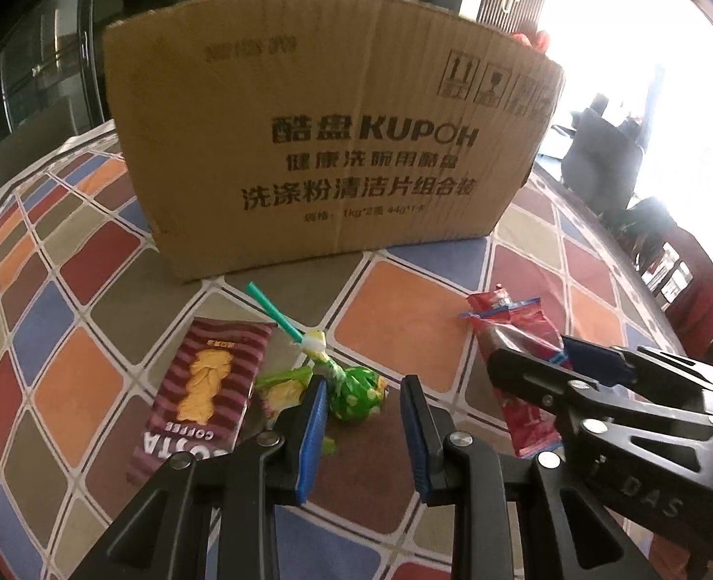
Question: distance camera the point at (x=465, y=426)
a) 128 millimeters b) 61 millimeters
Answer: a

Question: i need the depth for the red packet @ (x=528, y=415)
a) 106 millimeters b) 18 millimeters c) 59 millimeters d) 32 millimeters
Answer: a

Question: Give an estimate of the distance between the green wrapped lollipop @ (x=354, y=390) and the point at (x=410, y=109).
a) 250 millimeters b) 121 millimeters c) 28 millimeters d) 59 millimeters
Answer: b

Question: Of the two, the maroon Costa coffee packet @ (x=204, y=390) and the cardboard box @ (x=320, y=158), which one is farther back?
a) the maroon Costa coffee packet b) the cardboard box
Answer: b

